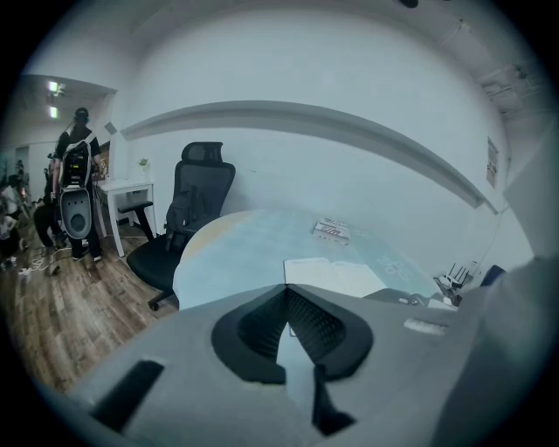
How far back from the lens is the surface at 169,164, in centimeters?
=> about 107.6 cm
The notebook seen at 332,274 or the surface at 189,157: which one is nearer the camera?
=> the notebook seen at 332,274
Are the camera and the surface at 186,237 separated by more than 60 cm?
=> yes
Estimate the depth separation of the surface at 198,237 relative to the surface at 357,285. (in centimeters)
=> about 7.9 cm
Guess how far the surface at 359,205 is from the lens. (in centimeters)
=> about 93.5 cm
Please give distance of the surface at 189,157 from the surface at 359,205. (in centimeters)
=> about 134.2 cm
